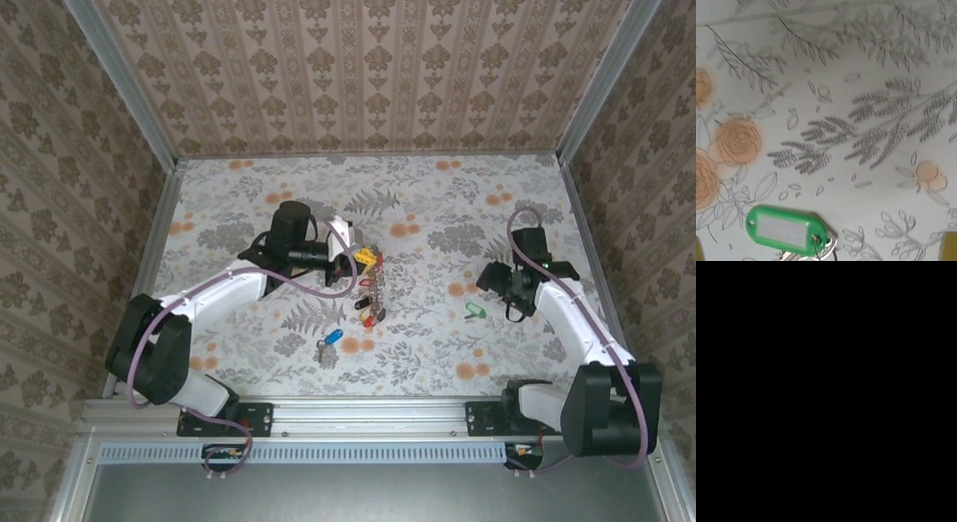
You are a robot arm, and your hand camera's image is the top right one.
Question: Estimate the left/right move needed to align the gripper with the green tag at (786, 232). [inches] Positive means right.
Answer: -0.7

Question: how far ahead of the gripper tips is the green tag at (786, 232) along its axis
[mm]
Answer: 63

